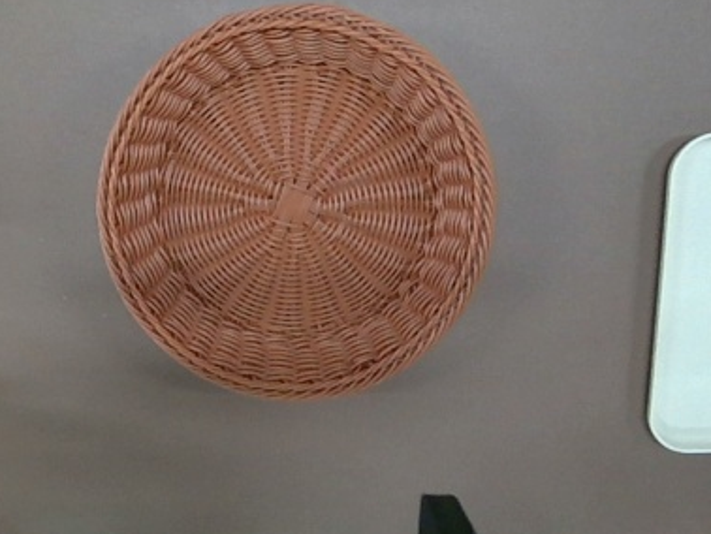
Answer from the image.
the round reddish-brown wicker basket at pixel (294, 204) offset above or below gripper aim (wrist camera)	Up by 4 centimetres
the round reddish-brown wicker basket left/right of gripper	Right
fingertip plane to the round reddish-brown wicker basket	43 centimetres
